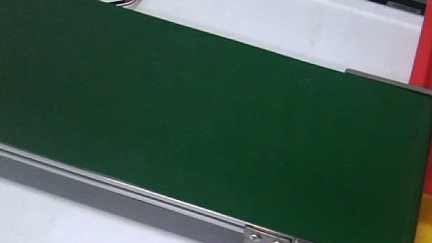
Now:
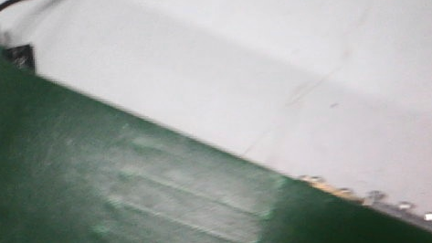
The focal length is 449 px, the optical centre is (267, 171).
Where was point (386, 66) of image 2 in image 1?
[337, 48]
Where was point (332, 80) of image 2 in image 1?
[305, 55]
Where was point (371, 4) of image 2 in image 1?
[323, 19]
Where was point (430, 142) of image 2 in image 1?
hidden
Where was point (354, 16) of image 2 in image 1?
[314, 25]
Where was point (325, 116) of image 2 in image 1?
hidden
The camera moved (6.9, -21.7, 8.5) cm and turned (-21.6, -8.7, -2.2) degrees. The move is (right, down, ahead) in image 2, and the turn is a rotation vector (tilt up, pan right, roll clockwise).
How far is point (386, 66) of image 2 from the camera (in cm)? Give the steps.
Match in image 1: (337, 48)
Lens distortion: small
With the camera's turn undone = (337, 48) rotated by (21.6, 8.7, 2.2) degrees = (443, -172)
Disparity in y = -172 - 66 = -238 px
Pixels from centre = -172 - 171 = -343 px
Depth = (focal length * move down - pixels from centre * move ahead) / disparity = (449 * (-21.7) - (-343) * 8.5) / (-238) = (-9743.3 - (-2915.5)) / (-238) = -6827.8 / (-238) = 28.7 cm
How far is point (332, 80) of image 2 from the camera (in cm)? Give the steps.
Match in image 1: (305, 55)
Lens distortion: small
With the camera's turn undone = (305, 55) rotated by (21.6, 8.7, 2.2) degrees = (400, -160)
Disparity in y = -160 - 80 = -240 px
Pixels from centre = -160 - 171 = -331 px
Depth = (focal length * move down - pixels from centre * move ahead) / disparity = (449 * (-21.7) - (-331) * 8.5) / (-240) = (-9743.3 - (-2813.5)) / (-240) = -6929.8 / (-240) = 28.9 cm
